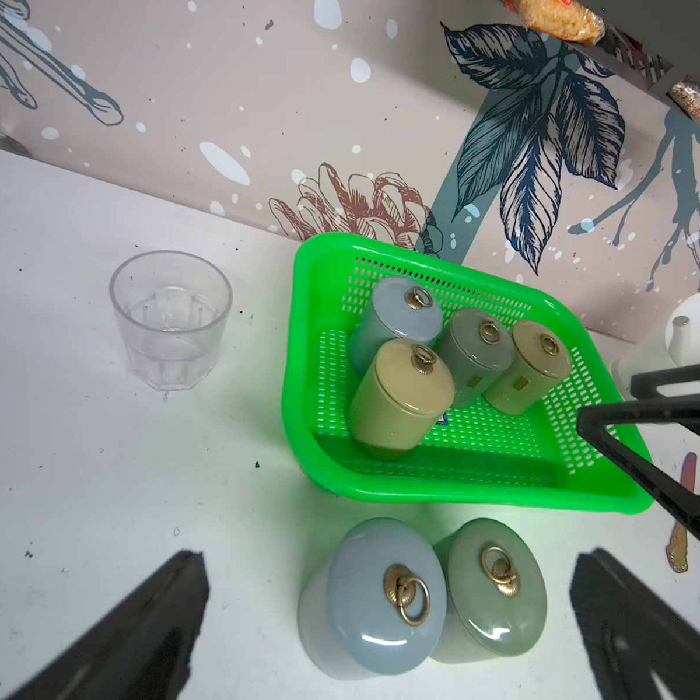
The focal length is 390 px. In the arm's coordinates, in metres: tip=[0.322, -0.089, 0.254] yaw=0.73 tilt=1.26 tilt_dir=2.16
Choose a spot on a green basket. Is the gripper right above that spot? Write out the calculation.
Green basket: at (490, 458)
Spot straight below the gripper: (246, 674)
Error right in the picture: about 0.217 m
Error up in the picture: about 0.182 m
Picture right, in the arm's axes = (cos(yaw), sin(yaw)) = (cos(0.73), sin(0.73)) = (0.745, 0.667)
Picture up, in the arm's axes = (-sin(yaw), cos(yaw)) = (-0.667, 0.745)
Move = error right * picture right + error up * picture up = 0.217 * (0.745, 0.667) + 0.182 * (-0.667, 0.745) = (0.040, 0.280) m
Goal = tip + move = (0.322, -0.089) + (0.040, 0.280) = (0.362, 0.191) m
Distance to move = sqrt(0.040^2 + 0.280^2) = 0.283 m
Lined up (within 0.02 m)? 0.283 >= 0.02, so no
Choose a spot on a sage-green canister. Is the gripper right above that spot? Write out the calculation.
Sage-green canister: at (494, 577)
Spot straight below the gripper: (246, 674)
Error right in the picture: about 0.136 m
Error up in the picture: about 0.044 m
Picture right, in the arm's axes = (cos(yaw), sin(yaw)) = (cos(0.73), sin(0.73)) = (0.745, 0.667)
Picture up, in the arm's axes = (-sin(yaw), cos(yaw)) = (-0.667, 0.745)
Move = error right * picture right + error up * picture up = 0.136 * (0.745, 0.667) + 0.044 * (-0.667, 0.745) = (0.072, 0.123) m
Goal = tip + move = (0.322, -0.089) + (0.072, 0.123) = (0.394, 0.034) m
Distance to move = sqrt(0.072^2 + 0.123^2) = 0.143 m
Lined up (within 0.02 m)? 0.143 >= 0.02, so no
